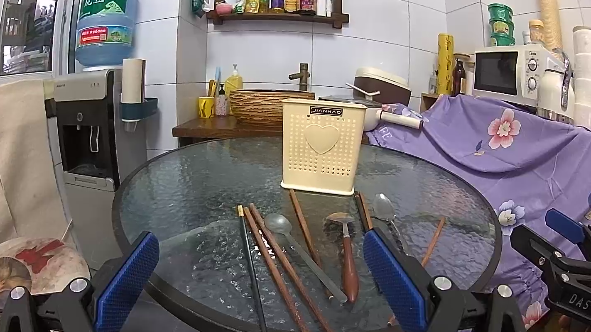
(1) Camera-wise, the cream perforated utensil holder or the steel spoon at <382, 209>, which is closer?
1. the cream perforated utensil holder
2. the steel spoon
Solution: 2
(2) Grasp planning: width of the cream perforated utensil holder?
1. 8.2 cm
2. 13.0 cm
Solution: 2
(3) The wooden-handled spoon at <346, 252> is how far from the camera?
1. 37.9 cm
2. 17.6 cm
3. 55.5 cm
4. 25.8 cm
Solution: 4
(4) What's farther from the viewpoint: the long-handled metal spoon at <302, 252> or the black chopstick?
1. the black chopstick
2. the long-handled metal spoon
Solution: 2
